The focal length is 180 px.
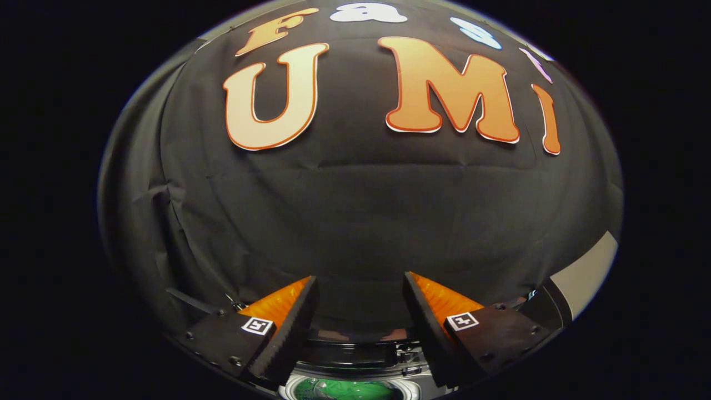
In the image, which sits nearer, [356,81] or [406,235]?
[356,81]

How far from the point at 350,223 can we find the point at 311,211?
0.091m

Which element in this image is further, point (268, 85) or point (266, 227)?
point (266, 227)

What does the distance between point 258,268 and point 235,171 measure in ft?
1.169

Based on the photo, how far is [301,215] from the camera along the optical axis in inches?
15.64

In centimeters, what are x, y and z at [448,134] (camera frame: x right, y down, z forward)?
(18.5, -16.7, 31.8)

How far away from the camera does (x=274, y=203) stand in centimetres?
39.1

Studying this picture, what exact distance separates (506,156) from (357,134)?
1.232 feet

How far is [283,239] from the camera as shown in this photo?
0.427m

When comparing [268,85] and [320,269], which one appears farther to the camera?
[320,269]

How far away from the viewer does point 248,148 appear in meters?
0.341

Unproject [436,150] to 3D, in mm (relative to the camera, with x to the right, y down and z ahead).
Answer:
(158, -124, 333)

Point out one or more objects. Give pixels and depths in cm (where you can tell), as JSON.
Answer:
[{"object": "small square marker", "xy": [258, 326]}, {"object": "pale panel", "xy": [589, 273]}, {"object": "black cloth wall", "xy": [356, 221], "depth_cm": 39.5}, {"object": "washer", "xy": [356, 371]}]

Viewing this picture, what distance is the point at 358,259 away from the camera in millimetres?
431

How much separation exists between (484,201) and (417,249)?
0.722ft

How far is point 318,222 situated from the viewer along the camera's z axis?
40.1 cm

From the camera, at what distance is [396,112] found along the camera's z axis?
1.010 ft

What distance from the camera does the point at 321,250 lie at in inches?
16.87
